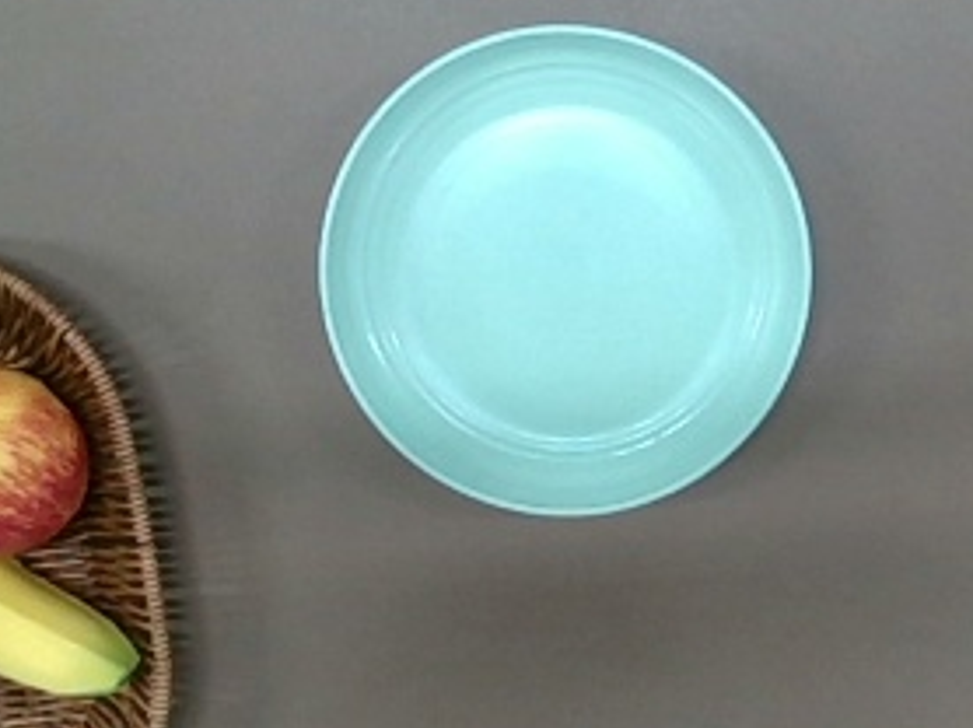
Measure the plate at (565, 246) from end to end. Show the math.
Real size ≈ 19.6 cm
Edges: (320, 269), (810, 269)
Size in pixels = 810 − 320 = 490 px
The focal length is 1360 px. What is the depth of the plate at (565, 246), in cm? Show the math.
Distance from the camera = focal length × real size ÷ size in pixels = 1360 × 19.6 ÷ 490 = 54.4 cm
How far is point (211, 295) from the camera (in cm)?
57.4
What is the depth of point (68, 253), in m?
0.574
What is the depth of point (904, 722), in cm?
58.9
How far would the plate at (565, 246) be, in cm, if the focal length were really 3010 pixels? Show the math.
Distance from the camera = focal length × real size ÷ size in pixels = 3010 × 19.6 ÷ 490 = 120.4 cm
